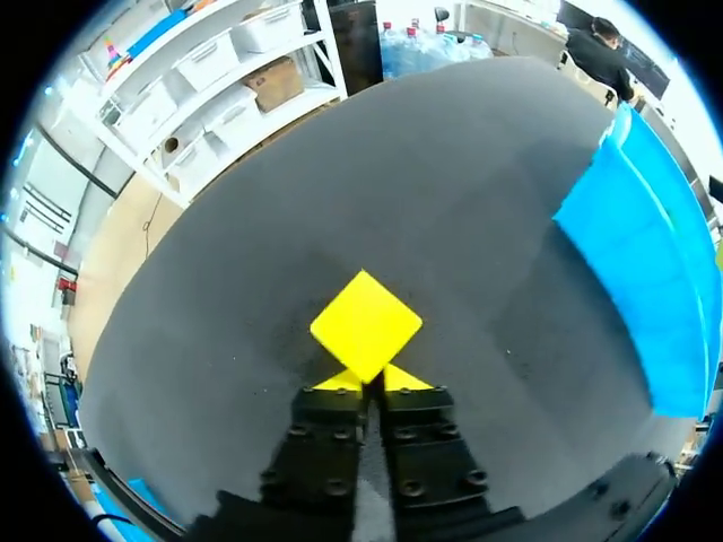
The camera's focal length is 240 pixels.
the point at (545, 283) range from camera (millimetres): 112
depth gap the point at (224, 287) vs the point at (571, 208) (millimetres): 29
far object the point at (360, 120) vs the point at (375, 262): point at (360, 120)
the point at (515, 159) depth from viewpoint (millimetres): 138
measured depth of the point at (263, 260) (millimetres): 130
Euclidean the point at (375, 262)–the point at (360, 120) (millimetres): 121
